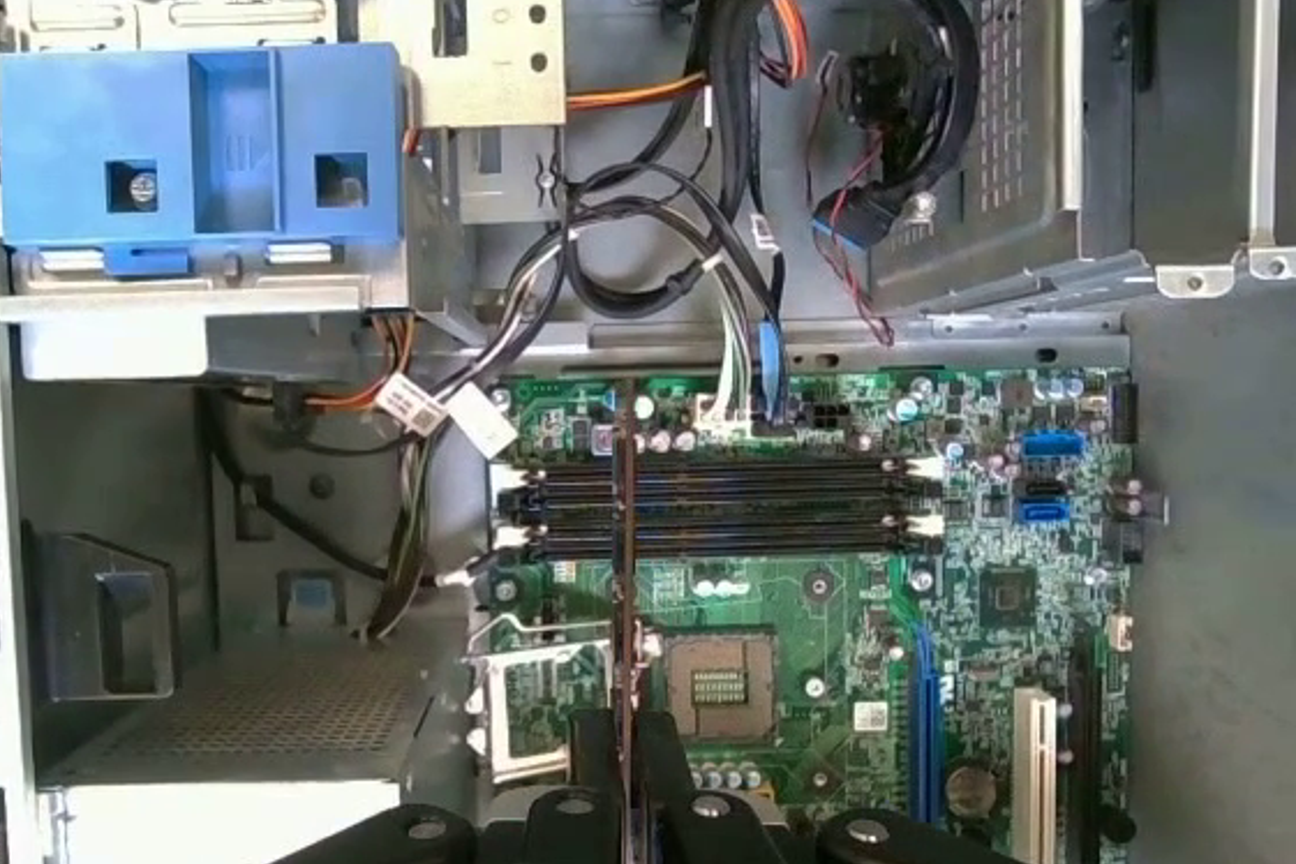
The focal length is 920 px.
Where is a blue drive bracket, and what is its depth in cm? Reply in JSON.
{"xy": [165, 160], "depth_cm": 18.3}
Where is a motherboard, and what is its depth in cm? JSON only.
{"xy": [883, 581], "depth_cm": 34.3}
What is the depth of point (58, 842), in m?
0.206
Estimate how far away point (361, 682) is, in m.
0.281
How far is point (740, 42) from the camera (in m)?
0.259
